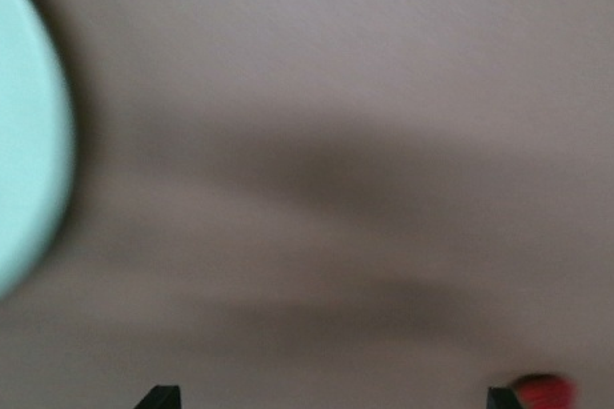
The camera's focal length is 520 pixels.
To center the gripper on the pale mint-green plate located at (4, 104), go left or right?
left
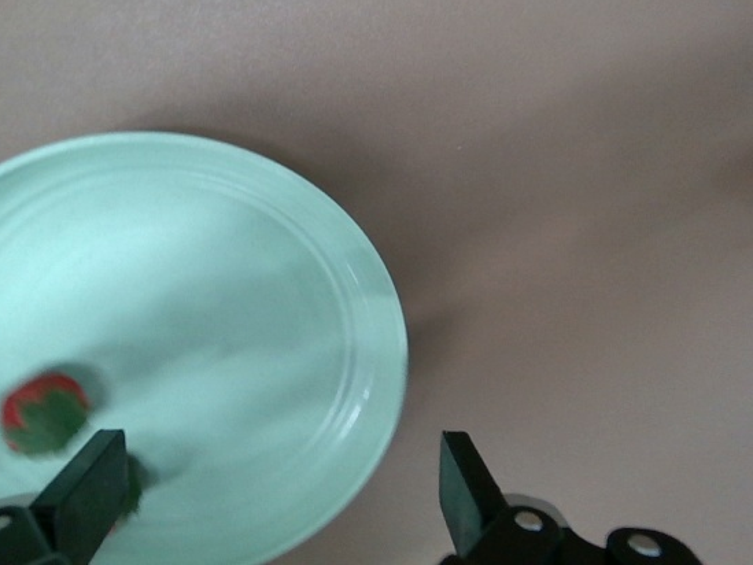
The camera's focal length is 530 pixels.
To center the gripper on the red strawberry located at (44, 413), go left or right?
left
